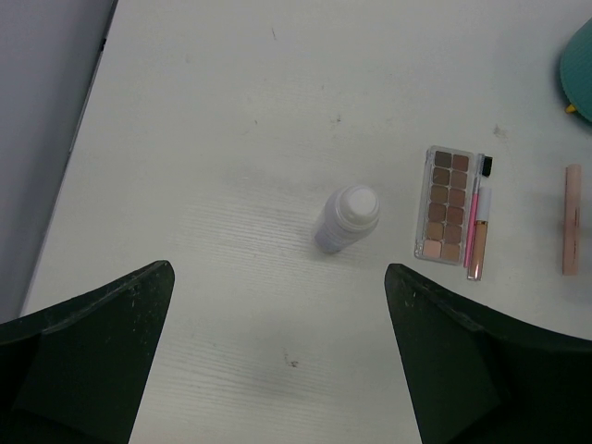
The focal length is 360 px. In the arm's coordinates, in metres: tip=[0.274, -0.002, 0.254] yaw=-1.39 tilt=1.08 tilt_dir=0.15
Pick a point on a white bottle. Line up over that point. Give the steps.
White bottle: at (347, 219)
Spot straight below the gripper: (273, 288)
Gap right in the picture ≈ 0.050 m
Gap up in the picture ≈ 0.043 m
Picture right, in the arm's axes = (cos(yaw), sin(yaw)) = (cos(-1.39), sin(-1.39)) = (0.180, -0.984)
Picture up, in the arm's axes = (-sin(yaw), cos(yaw)) = (0.984, 0.180)
Move = gap right · picture right + gap up · picture up = 0.050 · (0.180, -0.984) + 0.043 · (0.984, 0.180) = (0.051, -0.041) m
New position = tip + move = (0.274, -0.002) + (0.051, -0.041) = (0.325, -0.043) m
Length of the move = √(0.051² + (-0.041)²) = 0.065 m
Already lined up (within 0.02 m)? 0.065 ≥ 0.02, so no
